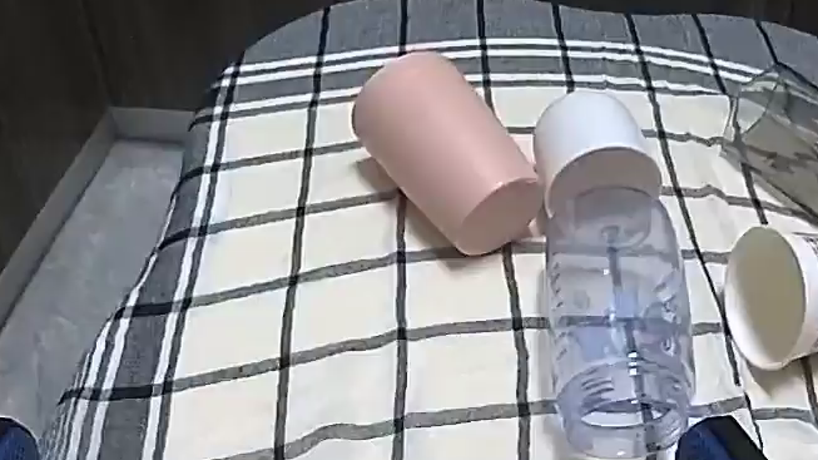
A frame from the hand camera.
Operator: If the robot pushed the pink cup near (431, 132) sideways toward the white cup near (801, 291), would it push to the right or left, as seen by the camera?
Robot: right
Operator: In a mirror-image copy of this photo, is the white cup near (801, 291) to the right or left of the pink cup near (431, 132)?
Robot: left
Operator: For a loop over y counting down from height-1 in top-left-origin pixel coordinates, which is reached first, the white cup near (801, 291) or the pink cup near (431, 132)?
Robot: the white cup
